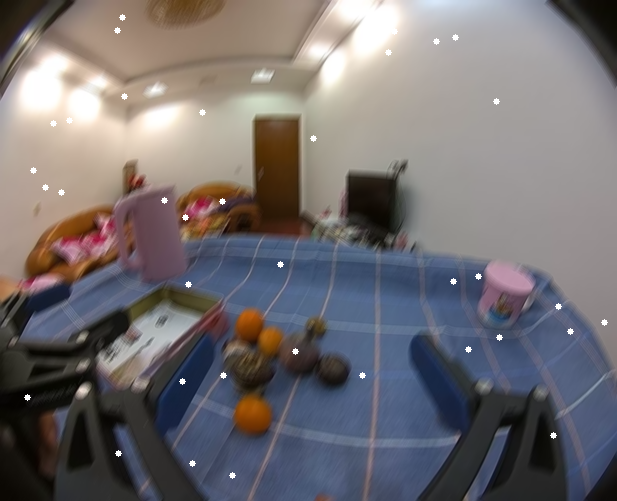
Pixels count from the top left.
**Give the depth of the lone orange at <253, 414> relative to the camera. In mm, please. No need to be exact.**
176

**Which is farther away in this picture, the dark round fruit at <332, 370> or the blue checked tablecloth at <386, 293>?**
blue checked tablecloth

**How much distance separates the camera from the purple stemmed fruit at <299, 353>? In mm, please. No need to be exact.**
244

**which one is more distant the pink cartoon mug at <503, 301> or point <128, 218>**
point <128, 218>

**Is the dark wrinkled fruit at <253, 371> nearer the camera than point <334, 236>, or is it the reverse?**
dark wrinkled fruit at <253, 371>

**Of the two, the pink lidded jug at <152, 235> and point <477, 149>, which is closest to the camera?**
pink lidded jug at <152, 235>

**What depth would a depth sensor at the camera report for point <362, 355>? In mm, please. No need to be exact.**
285

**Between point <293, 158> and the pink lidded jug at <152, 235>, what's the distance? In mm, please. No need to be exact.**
4260

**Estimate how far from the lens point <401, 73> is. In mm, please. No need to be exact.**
1273

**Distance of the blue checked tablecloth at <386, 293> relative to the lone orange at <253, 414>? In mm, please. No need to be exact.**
327

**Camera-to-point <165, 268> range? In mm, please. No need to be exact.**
485

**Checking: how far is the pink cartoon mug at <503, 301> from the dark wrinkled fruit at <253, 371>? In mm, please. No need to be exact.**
379

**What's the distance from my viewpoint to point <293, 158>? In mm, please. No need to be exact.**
4223

